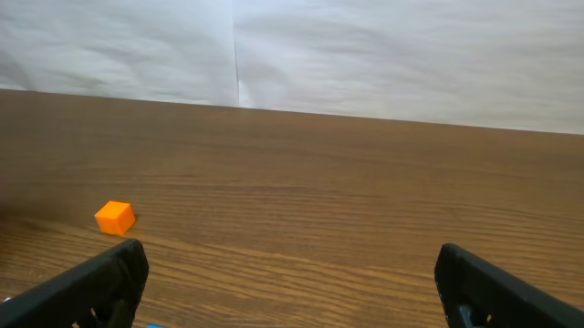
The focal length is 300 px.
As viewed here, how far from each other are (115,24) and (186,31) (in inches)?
6.07

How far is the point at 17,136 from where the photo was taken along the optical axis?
53.7 centimetres

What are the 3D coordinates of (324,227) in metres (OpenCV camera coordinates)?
(0.040, 0.072, 0.357)

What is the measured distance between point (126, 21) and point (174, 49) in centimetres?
10.8

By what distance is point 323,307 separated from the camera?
26.9 centimetres

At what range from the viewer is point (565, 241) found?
1.121ft

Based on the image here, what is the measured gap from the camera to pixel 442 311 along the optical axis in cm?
26.7

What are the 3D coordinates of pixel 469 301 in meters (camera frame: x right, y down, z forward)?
(0.049, 0.037, 0.081)

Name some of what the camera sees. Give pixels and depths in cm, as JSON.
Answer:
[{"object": "orange cube", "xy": [115, 217], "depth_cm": 32.9}, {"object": "white wall", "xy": [366, 55], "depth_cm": 56.2}]

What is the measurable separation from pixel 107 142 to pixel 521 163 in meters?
0.70

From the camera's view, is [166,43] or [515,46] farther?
[166,43]

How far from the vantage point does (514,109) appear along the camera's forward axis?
1.874 ft

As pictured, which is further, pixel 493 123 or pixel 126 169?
pixel 493 123

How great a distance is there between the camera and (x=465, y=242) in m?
0.34

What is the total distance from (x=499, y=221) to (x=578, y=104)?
0.37 meters

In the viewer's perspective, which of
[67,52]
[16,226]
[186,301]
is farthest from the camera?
[67,52]

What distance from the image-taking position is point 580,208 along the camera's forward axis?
1.287ft

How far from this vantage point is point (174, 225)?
1.168ft
